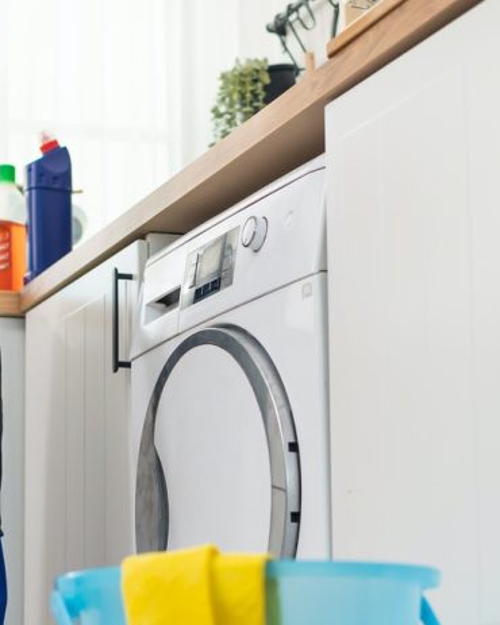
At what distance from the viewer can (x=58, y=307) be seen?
253 cm

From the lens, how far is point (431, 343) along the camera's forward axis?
1.49m

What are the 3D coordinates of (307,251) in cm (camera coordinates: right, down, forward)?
(6, -6, 173)

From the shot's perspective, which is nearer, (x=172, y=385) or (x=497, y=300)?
(x=497, y=300)

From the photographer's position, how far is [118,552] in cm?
229

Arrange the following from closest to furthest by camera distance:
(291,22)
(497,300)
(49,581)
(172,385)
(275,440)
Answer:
(497,300)
(275,440)
(172,385)
(49,581)
(291,22)

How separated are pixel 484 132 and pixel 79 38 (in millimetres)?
2504

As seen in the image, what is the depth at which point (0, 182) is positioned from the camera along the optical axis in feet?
10.6

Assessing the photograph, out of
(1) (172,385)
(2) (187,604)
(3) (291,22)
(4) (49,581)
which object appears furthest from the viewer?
(3) (291,22)

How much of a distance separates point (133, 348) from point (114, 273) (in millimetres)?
118

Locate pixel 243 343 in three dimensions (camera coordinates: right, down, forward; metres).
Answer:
(-0.01, 0.03, 1.83)

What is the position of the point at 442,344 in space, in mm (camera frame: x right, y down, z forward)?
(172, 29, 1477)

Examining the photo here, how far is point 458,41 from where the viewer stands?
4.88 ft

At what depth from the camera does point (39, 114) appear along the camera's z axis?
3743 millimetres

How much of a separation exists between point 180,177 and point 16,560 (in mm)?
786

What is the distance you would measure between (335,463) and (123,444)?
0.70 metres

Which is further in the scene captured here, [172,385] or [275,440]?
[172,385]

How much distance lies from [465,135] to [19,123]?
2379 millimetres

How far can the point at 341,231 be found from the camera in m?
1.67

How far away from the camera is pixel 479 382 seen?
1.42 m

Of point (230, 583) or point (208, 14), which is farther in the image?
point (208, 14)

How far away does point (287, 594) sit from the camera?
1.19m

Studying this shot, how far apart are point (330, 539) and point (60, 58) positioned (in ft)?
7.70
